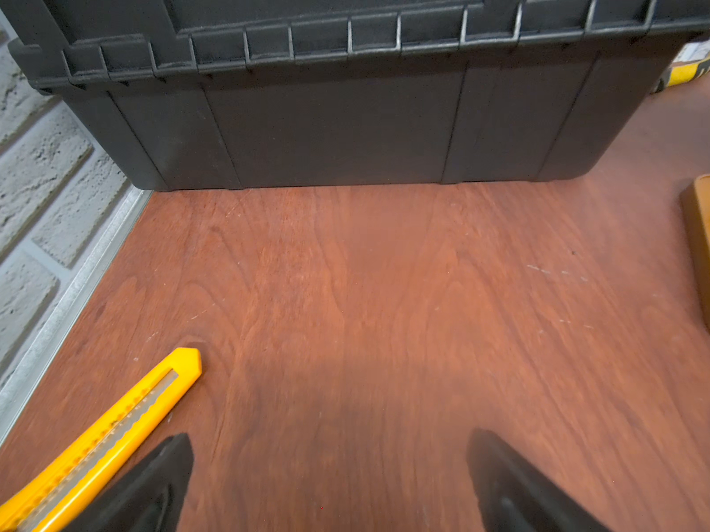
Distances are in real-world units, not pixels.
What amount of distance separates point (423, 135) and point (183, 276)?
202 millimetres

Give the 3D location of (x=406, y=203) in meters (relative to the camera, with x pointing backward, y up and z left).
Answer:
(-0.247, 0.047, -0.041)

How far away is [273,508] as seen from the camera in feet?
0.450

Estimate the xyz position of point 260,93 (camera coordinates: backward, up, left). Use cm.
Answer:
(-19.3, 10.5, 6.2)

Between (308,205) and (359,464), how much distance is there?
0.181 metres

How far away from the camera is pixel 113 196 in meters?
0.299

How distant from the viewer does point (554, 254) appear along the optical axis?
0.214 meters

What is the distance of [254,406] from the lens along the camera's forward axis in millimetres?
163

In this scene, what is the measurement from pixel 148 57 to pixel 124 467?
8.70 inches

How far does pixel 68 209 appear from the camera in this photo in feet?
0.829

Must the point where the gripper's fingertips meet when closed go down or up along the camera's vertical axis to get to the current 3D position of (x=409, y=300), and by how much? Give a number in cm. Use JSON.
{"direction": "up", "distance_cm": 3.1}

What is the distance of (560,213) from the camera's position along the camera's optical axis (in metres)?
0.234

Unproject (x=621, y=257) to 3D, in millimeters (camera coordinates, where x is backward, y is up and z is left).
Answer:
(-210, 5, -174)

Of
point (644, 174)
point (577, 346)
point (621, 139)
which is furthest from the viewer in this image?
point (621, 139)

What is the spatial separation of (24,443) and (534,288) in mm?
322

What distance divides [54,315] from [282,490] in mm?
255

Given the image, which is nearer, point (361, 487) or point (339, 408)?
point (361, 487)

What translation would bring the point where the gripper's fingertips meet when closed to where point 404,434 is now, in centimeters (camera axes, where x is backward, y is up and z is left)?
(-6.0, -2.8, -3.2)

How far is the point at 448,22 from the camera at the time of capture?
15.8cm

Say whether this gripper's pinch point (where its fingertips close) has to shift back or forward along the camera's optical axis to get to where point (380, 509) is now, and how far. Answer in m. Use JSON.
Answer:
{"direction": "forward", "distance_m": 0.042}

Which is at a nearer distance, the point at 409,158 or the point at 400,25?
the point at 400,25

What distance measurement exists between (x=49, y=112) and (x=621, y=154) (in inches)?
19.14

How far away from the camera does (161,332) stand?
0.631 feet

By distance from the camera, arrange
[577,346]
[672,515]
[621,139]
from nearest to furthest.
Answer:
[672,515] < [577,346] < [621,139]

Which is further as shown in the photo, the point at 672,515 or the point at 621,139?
the point at 621,139

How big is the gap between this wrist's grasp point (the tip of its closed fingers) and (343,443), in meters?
0.067

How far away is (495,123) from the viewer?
21.0 cm
